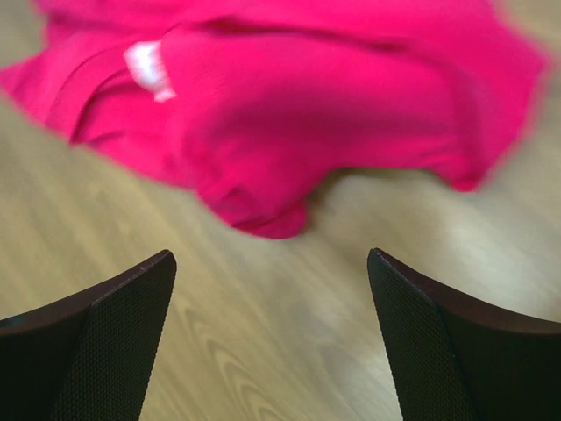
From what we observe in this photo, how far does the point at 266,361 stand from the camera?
24.5 centimetres

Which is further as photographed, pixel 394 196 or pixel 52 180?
pixel 52 180

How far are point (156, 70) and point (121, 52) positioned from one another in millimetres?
41

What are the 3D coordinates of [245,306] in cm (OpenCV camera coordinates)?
(-2.7, 6.8, 24.9)

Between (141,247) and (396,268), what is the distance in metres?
0.224

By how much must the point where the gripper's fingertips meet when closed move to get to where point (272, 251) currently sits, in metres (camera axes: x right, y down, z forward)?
(-0.001, 0.008, 0.093)

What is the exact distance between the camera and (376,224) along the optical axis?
0.717ft

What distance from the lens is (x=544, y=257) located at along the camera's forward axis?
0.190m

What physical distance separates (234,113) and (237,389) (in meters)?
0.200

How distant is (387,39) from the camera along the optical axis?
0.511ft

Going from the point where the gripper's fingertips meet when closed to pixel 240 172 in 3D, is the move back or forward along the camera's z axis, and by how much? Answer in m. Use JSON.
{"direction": "forward", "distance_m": 0.034}

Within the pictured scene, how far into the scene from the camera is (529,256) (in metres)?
0.192

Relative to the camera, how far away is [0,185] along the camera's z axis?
0.333 metres

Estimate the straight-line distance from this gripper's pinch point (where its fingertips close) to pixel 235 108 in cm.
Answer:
7.1

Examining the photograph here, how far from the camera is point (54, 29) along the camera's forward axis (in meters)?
0.270

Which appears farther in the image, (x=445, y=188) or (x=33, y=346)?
(x=445, y=188)

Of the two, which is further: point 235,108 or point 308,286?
point 308,286

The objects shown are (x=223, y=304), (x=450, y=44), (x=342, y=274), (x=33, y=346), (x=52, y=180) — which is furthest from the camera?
(x=52, y=180)

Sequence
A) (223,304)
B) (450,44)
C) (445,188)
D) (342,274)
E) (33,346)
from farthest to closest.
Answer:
(223,304) → (342,274) → (445,188) → (450,44) → (33,346)

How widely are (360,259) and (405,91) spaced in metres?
0.109

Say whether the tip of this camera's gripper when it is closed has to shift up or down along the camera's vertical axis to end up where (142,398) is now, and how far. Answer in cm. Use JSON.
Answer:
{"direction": "down", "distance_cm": 4.3}

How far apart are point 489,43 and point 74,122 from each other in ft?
0.871

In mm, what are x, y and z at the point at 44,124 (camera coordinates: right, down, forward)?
(-176, -65, 251)

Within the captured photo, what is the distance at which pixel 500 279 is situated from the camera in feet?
0.645

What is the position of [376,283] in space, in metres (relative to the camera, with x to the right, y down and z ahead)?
(0.038, 0.029, 0.138)

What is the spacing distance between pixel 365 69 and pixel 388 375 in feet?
0.599

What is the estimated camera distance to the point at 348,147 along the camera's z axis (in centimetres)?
18.4
